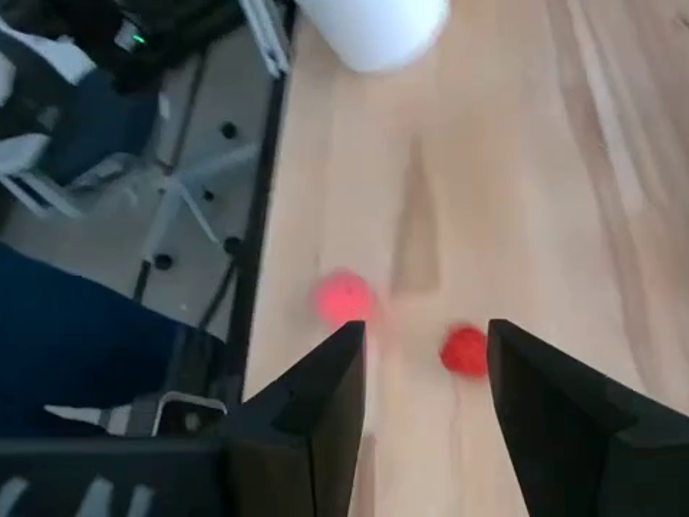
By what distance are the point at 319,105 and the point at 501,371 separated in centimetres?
32.4

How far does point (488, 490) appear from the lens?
0.192m

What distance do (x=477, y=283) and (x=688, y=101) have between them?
135 millimetres

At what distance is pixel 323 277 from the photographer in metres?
0.295

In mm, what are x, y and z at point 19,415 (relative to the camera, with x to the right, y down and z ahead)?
(-299, 146, 459)

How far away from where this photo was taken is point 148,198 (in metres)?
2.316

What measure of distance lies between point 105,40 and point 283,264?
0.434 metres

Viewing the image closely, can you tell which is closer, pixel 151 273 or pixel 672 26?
pixel 672 26

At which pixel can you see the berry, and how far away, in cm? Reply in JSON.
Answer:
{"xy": [464, 349], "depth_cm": 20.4}

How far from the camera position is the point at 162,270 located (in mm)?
1993

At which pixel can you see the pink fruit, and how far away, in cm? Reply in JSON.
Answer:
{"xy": [345, 299], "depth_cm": 25.4}

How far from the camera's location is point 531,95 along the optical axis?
0.263m

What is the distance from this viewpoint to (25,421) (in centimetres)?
46.2

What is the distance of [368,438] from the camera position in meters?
0.233

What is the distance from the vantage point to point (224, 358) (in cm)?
31.2

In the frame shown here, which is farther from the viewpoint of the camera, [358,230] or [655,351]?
[358,230]

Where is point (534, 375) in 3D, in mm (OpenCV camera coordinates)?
(32, 20, 75)

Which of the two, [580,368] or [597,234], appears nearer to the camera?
[580,368]

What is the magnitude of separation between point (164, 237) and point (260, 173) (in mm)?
1850
